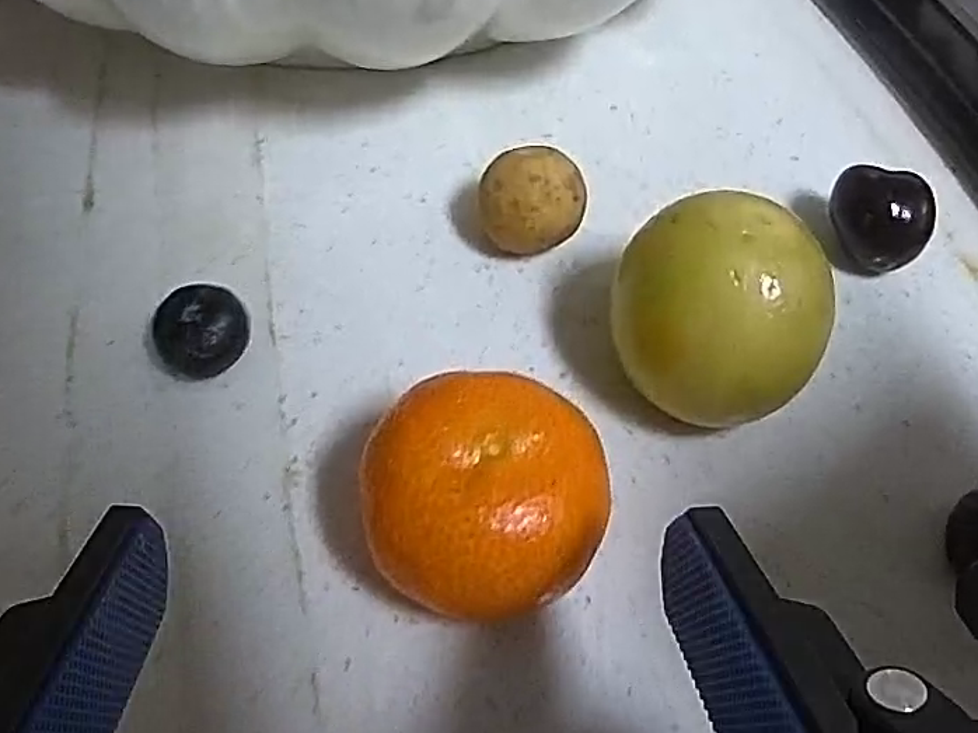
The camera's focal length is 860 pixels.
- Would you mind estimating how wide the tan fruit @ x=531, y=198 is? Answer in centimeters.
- 2.7 cm.
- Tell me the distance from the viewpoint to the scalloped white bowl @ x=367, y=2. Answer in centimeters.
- 19.1 cm.
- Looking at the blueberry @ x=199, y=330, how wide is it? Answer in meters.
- 0.022 m.
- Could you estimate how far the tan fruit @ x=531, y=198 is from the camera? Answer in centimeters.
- 19.5 cm.
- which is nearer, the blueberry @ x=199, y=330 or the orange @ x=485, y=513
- The orange.
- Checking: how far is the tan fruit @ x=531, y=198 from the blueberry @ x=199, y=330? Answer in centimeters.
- 8.0 cm.
